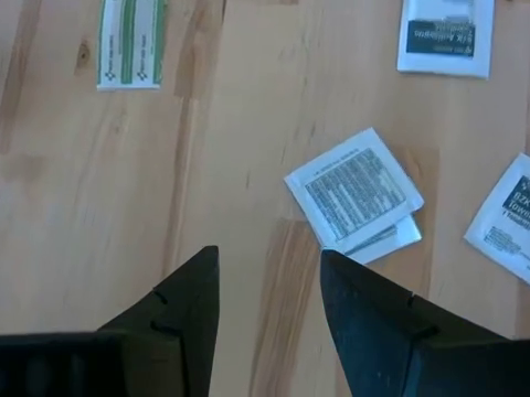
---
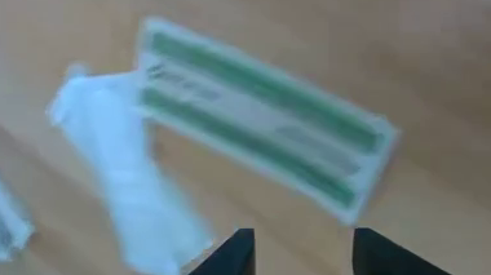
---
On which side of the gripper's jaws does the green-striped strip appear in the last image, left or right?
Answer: left
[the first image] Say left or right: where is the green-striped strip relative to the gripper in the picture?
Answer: left
